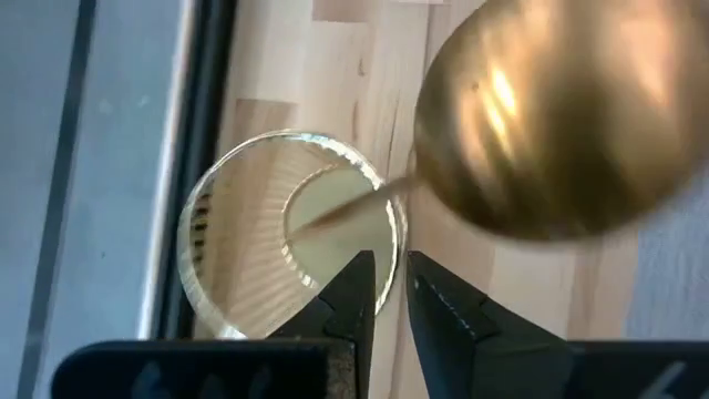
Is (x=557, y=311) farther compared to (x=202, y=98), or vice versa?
(x=202, y=98)

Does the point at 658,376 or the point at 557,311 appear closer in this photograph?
the point at 658,376

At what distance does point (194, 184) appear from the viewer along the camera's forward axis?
0.23 metres

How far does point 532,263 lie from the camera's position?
0.667 feet

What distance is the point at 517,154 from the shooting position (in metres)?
0.07

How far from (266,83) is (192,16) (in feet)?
0.20

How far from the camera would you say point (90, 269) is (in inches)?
9.71

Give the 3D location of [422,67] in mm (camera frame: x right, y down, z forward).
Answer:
(39, -83, 217)

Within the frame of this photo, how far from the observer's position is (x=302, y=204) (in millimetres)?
229

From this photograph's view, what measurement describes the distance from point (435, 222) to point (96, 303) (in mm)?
236

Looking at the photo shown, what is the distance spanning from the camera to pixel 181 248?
0.23 m

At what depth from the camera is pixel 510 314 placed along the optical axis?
6.7 centimetres

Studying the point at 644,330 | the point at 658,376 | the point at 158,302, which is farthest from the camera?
the point at 158,302

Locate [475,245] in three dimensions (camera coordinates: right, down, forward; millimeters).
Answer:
(69, 25, 209)

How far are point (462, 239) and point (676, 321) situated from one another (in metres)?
0.12

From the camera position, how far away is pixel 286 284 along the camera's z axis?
0.755ft

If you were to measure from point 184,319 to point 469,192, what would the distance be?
0.732 ft
